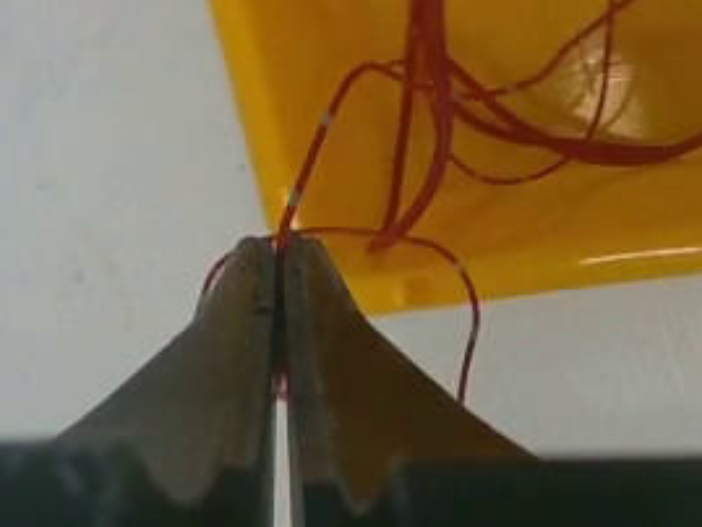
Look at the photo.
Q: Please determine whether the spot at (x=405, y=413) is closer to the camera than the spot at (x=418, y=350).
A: Yes
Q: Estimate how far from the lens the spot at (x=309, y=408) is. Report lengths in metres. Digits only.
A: 0.088
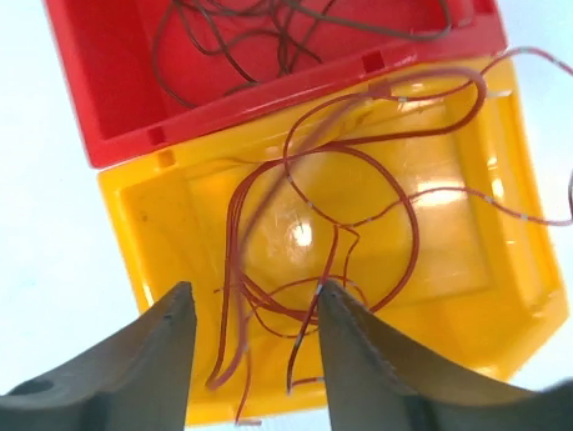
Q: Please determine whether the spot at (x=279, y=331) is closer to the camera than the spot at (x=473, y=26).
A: No
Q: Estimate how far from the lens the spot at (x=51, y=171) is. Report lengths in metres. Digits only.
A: 0.297
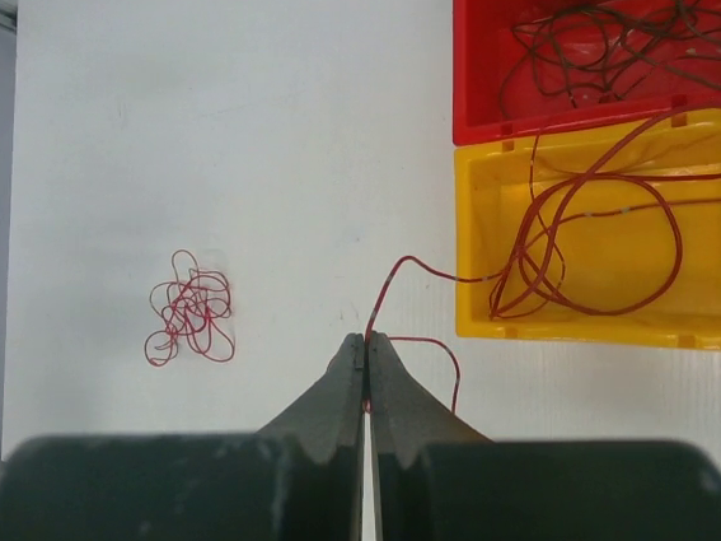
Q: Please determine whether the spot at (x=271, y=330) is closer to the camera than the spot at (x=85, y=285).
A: Yes
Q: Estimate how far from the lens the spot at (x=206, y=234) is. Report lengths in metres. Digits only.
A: 0.533
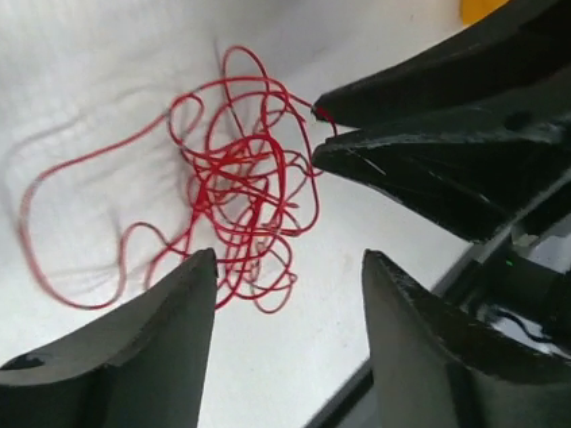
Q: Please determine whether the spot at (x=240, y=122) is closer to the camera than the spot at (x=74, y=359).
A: No
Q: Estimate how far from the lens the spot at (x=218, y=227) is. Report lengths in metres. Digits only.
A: 0.251
